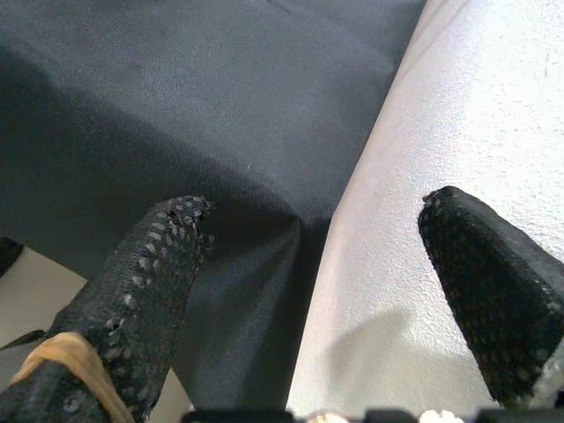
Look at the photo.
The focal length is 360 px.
Operator: Is the spot at pixel (x=557, y=43) or is the spot at pixel (x=468, y=313) the farther one from the camera?
Robot: spot at pixel (x=557, y=43)
Operator: In three-dimensional space, how far apart are the spot at pixel (x=536, y=362) and the spot at pixel (x=447, y=256) in centimeters? Number only.
Robot: 3
Operator: how far away is the spot at pixel (x=144, y=224) from the camera in this shot
[centimeters] Number only.
Robot: 8
Operator: please estimate depth for the spot at pixel (x=426, y=231)
[centimeters] Number only.
Robot: 9
Operator: Determine whether the spot at pixel (x=447, y=256) or the spot at pixel (x=536, y=362) is closer to the camera.
Robot: spot at pixel (x=536, y=362)
Operator: From the camera, how far is the spot at pixel (x=148, y=241) in centimeters? Number only.
Robot: 7
Operator: how far the spot at pixel (x=426, y=231) from the spot at pixel (x=557, y=43)
[centimeters] Number only.
Robot: 16
